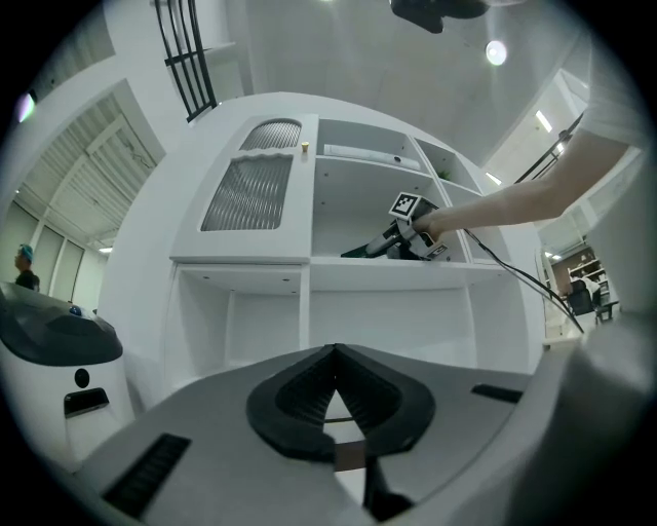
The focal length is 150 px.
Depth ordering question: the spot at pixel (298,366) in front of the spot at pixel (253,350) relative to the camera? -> Yes.
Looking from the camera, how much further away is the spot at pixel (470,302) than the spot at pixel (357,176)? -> 94 mm.
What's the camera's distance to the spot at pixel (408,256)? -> 350 mm.
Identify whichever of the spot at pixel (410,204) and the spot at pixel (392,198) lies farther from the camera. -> The spot at pixel (392,198).
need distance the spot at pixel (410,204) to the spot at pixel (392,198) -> 243 mm.
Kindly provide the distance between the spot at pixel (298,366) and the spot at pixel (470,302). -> 789 mm.
